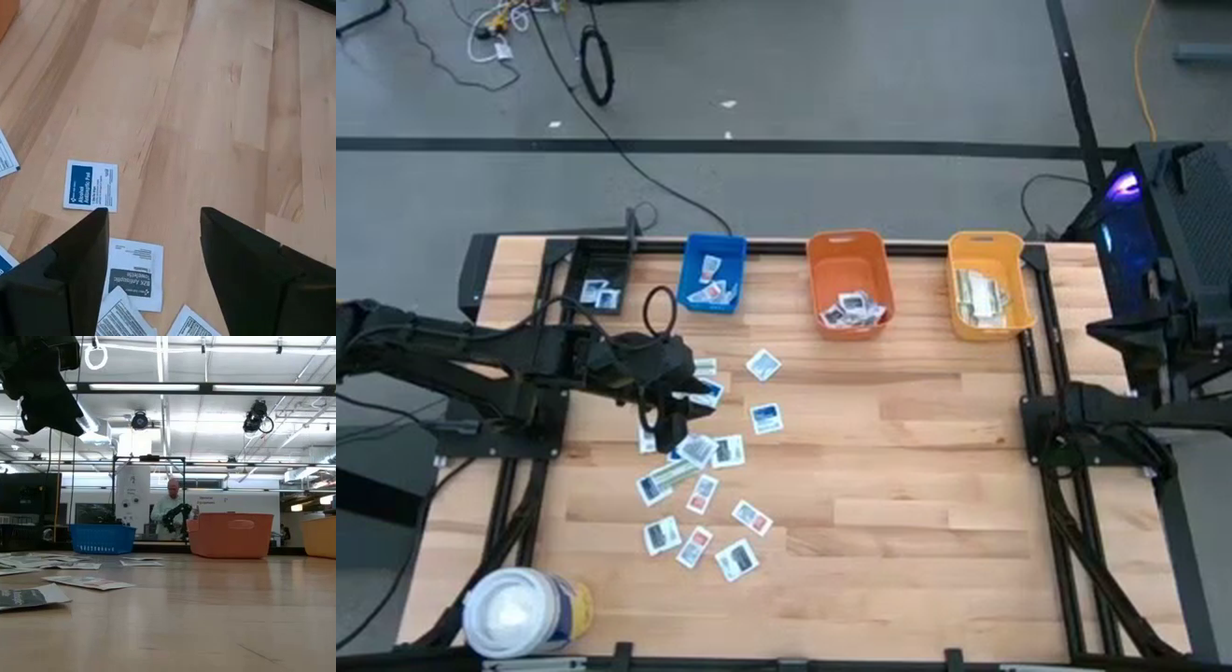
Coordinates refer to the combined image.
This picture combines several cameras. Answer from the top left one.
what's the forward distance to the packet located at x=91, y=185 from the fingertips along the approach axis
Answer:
17.1 centimetres
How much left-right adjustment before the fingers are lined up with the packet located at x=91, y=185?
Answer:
4.7 centimetres left
